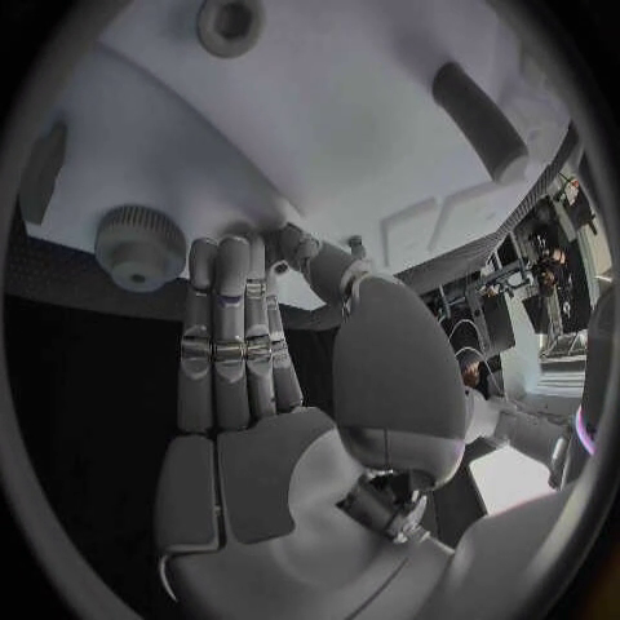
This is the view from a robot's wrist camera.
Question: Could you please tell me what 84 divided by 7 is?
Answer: It's 12

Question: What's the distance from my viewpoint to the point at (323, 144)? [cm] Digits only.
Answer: 6.6

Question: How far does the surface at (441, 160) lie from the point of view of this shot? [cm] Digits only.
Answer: 7.5

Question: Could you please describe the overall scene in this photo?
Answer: A grey robotic hand with jointed fingers reaches up towards a large pale panel that has several parts attached to it, including a ridged round piece and a dark cylindrical peg. The view is circular with dark edges, as if through a wide-angle lens. On the right, a cluttered background with equipment and cables can be seen.

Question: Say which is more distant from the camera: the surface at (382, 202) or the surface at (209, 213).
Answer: surface at (382, 202)

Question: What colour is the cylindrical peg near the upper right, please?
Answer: Dark grey

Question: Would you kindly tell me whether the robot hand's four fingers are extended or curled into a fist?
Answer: The four fingers are extended upwards rather than curled into a fist.

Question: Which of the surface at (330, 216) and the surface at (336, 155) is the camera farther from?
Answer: surface at (330, 216)

